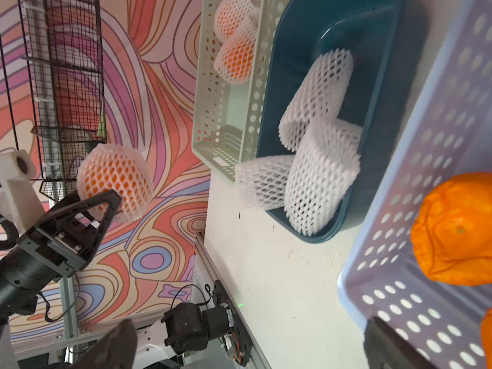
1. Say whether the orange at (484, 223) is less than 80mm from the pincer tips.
no
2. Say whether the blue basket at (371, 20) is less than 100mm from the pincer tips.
no
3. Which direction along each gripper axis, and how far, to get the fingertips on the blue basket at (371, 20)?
125mm to the right, 131mm up, 245mm forward
